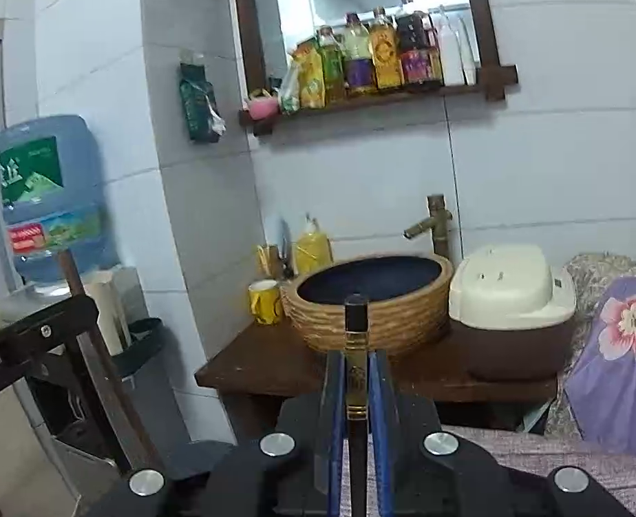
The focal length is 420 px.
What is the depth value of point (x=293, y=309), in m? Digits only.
0.884
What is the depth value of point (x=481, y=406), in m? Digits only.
0.735
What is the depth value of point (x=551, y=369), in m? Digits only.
0.646
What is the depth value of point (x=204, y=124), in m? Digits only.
0.969
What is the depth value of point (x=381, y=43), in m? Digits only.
0.943
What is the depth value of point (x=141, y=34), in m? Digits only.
0.819
